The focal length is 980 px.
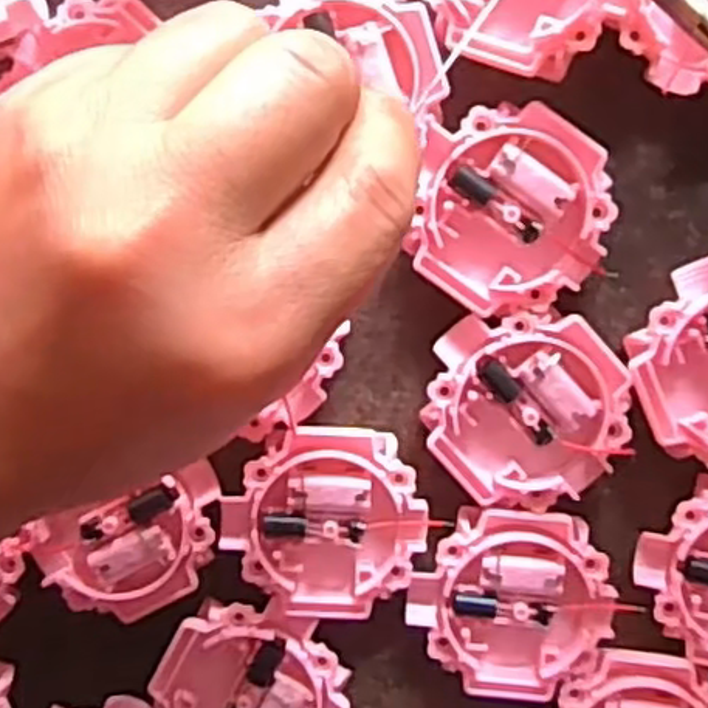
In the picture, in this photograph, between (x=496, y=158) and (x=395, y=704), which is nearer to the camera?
(x=496, y=158)

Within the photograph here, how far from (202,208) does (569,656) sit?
0.173 metres

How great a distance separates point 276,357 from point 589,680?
0.513 feet

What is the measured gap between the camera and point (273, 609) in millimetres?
270

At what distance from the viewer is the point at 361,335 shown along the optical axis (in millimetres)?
272

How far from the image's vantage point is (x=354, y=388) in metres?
0.274

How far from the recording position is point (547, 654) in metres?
0.271

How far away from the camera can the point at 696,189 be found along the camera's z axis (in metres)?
0.264

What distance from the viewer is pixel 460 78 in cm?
25.4

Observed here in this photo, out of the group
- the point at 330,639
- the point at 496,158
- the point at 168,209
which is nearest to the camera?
the point at 168,209

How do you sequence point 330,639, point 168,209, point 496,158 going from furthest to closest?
point 330,639, point 496,158, point 168,209

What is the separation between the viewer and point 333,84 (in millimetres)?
171

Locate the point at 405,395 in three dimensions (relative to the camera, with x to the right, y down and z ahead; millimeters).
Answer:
(14, 12, 274)

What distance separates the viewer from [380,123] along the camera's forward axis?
19.2 centimetres

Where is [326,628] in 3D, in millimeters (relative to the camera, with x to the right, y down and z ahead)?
(-8, 79, 280)

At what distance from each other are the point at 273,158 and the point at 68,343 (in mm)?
47

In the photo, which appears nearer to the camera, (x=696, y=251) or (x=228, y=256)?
(x=228, y=256)

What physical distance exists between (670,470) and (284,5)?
16.2 cm

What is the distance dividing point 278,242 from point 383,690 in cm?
16.6

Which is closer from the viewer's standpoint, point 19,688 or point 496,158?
point 496,158

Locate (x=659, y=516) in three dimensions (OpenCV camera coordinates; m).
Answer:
(0.084, 0.045, 0.272)

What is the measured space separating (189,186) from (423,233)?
104 millimetres

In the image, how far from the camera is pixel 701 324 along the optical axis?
0.841ft
